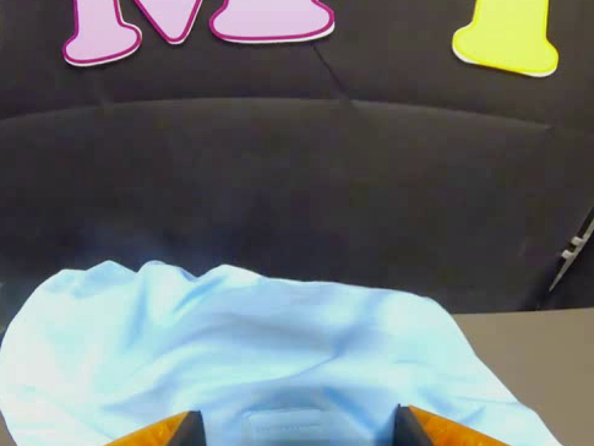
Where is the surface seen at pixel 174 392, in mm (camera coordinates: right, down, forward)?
(-51, 79, 146)

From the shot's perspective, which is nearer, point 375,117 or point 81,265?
point 375,117

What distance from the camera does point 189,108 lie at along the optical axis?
0.498m

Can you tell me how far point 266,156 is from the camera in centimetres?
53.7

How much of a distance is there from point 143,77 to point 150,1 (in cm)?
12.0

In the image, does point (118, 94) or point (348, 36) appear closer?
point (348, 36)

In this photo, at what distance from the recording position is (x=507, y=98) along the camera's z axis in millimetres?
459

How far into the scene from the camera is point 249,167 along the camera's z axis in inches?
21.60

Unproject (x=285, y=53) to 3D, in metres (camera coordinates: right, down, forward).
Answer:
(-0.014, -0.237, 0.448)

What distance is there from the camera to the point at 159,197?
58.2cm

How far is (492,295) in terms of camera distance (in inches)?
27.23

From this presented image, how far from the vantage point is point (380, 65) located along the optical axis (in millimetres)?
448

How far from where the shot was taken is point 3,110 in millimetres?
481

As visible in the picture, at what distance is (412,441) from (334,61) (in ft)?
1.506

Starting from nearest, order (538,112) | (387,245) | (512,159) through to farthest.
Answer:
1. (538,112)
2. (512,159)
3. (387,245)

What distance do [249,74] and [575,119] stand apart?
46.4cm

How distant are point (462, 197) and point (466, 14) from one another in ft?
0.992

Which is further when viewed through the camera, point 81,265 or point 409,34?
point 81,265

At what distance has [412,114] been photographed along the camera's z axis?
48.7cm

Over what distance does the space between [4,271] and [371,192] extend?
758 mm

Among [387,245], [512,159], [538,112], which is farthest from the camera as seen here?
[387,245]

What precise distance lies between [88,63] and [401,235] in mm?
543

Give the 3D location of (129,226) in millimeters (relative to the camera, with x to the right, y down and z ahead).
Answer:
(-274, 2, 616)
